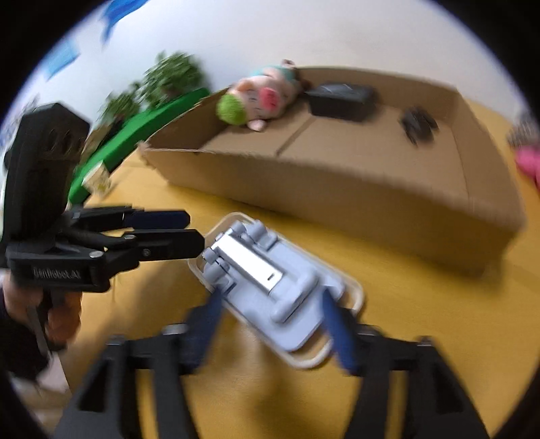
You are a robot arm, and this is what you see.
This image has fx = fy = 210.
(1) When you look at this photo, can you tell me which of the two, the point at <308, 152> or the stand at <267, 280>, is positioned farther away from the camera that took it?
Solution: The point at <308, 152>
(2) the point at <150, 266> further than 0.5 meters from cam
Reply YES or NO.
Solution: NO
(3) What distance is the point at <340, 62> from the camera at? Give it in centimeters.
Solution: 60.7 centimeters
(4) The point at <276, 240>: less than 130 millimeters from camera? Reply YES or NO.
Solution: NO
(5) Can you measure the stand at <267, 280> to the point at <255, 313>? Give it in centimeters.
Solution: 2.6 centimeters
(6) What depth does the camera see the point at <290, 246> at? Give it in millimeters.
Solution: 163 millimeters
